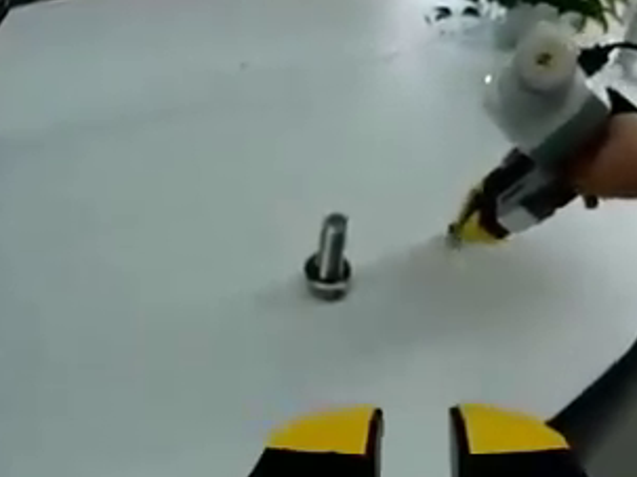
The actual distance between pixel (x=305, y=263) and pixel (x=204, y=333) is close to 9.2 centimeters.
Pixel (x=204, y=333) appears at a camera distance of 31.0 centimeters.
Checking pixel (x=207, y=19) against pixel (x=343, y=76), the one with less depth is pixel (x=343, y=76).
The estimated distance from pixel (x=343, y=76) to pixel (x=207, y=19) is 34.7 centimeters.
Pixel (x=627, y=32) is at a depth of 90.9 centimeters.
